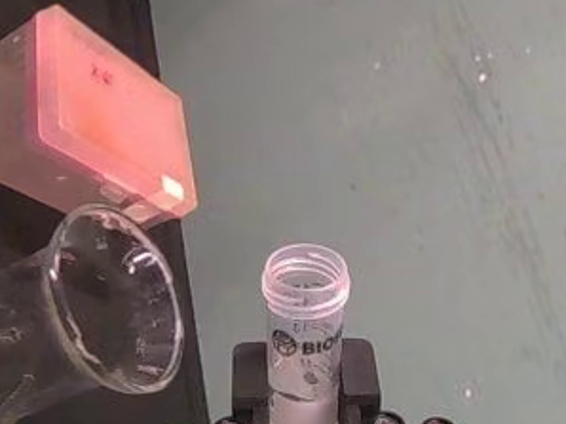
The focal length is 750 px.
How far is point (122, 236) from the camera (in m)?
0.185
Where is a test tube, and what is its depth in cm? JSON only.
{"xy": [302, 348], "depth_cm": 14.4}
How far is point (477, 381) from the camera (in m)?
0.703
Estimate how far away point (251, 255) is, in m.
0.886
